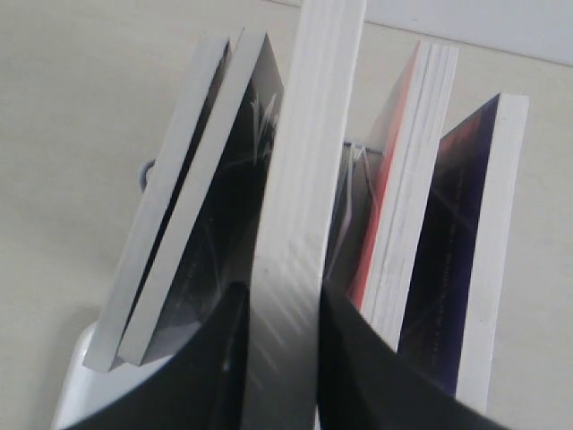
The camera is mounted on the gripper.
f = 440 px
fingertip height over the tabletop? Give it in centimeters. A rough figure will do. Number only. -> 26
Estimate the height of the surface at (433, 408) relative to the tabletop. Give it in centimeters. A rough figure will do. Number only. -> 32
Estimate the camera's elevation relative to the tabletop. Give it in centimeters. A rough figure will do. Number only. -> 38
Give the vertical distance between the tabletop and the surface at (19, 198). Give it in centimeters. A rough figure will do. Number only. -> 0
